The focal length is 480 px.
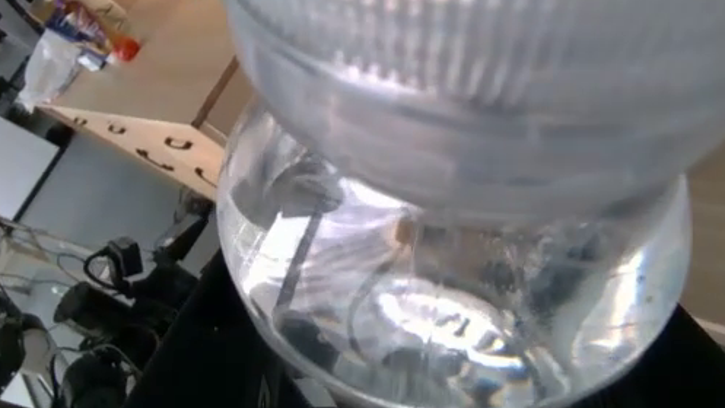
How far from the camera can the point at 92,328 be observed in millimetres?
551

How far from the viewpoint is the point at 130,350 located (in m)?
0.557

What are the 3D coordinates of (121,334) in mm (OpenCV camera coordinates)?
(-281, 153, 556)

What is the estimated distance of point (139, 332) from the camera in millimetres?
558

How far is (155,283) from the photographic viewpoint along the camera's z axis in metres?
0.585

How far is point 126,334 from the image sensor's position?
556mm

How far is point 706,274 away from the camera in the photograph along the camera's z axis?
502 mm

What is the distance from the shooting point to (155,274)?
590 mm

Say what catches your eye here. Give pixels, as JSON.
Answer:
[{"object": "clear ribbed bottle", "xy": [483, 133]}]

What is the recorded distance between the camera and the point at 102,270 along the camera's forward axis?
568 millimetres
